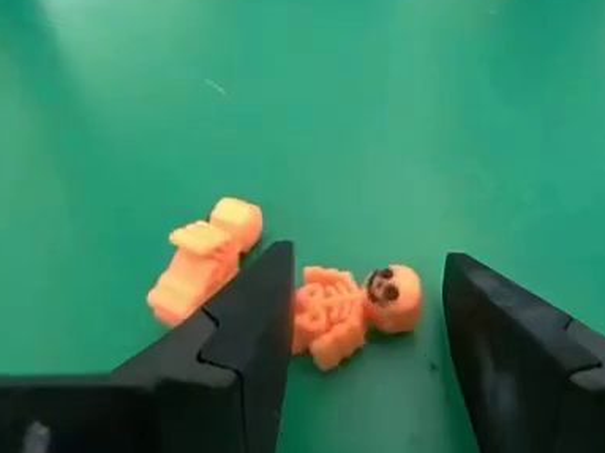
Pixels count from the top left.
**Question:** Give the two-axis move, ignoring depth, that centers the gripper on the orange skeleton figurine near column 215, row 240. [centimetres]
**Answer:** left: 3.2 cm and up: 0.7 cm

